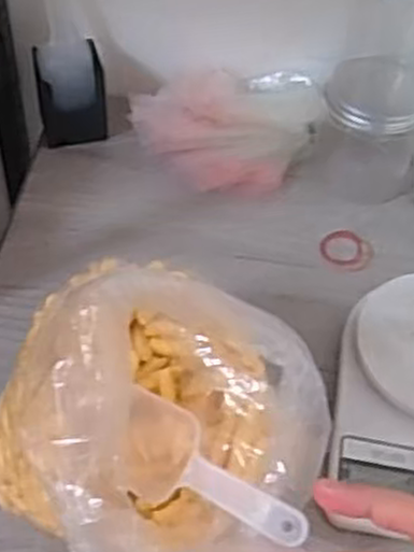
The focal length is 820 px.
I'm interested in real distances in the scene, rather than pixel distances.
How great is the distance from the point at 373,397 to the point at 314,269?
15.4 centimetres

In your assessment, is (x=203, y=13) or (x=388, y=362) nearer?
(x=388, y=362)

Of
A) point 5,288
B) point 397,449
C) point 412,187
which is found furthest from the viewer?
point 412,187

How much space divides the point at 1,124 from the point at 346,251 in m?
0.400

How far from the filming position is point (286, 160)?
76.9 centimetres

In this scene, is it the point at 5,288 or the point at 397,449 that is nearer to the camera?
the point at 397,449

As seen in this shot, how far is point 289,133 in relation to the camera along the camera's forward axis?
770 millimetres

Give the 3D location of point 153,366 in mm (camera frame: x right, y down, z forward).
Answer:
(-35, 58, 529)

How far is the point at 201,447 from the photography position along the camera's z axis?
49.3 cm

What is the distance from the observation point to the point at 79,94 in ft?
2.571

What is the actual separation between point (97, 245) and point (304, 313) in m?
0.190

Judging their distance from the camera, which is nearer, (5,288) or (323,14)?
(5,288)

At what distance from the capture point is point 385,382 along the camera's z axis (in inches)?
24.14

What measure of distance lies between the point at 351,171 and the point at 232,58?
16.9 centimetres

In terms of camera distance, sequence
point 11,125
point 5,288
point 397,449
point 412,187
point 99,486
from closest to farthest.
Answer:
point 99,486 < point 397,449 < point 5,288 < point 412,187 < point 11,125

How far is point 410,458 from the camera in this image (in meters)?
0.580

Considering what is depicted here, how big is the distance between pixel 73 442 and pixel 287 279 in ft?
1.140

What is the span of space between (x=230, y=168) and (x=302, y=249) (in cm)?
10.1

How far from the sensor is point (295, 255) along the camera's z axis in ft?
2.404

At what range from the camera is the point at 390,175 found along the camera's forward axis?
30.43 inches

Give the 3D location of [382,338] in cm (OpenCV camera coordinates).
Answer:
(13.5, 4.8, 63.6)

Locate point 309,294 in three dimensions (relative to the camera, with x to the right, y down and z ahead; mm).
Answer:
(89, 16, 713)

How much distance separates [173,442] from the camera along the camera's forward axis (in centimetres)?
49.6
